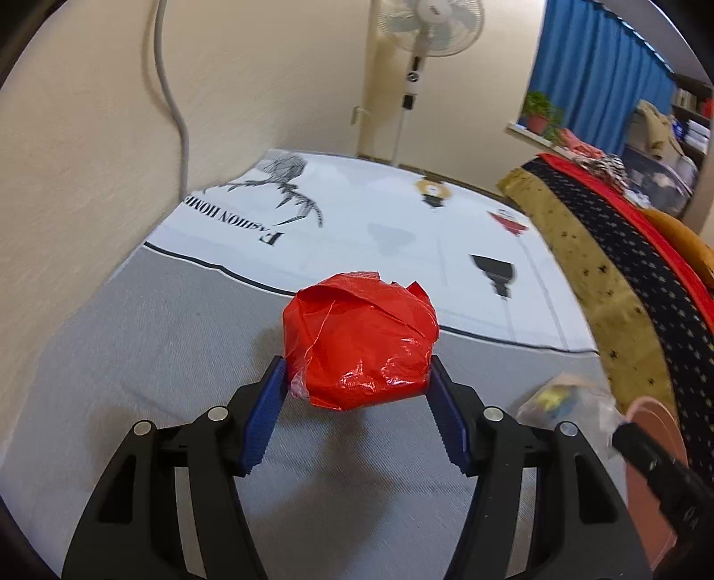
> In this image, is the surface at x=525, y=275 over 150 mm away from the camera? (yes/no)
Yes
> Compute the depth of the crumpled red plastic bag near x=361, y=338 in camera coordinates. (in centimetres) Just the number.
11.0
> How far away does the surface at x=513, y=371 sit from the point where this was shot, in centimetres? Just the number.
18.4
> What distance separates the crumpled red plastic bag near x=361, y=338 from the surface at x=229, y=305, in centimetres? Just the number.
12.2
